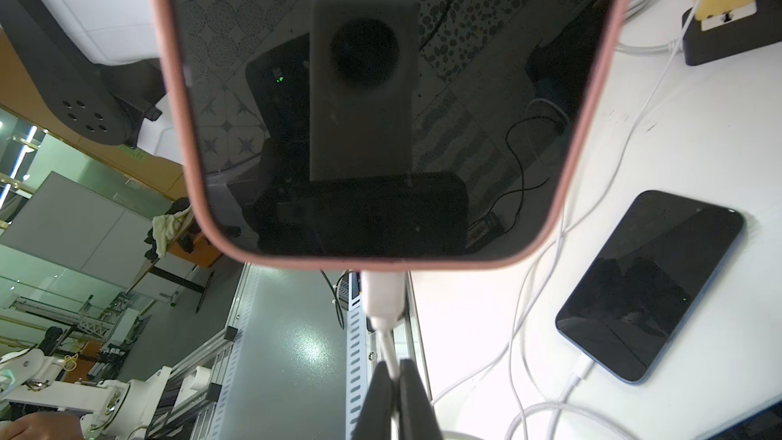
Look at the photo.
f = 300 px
| required lateral move for the pink-cased phone | left |
| Up/down (gripper camera) from the tool axis to the pink-cased phone | up |
| camera-to-pink-cased phone distance (cm) | 6.3 |
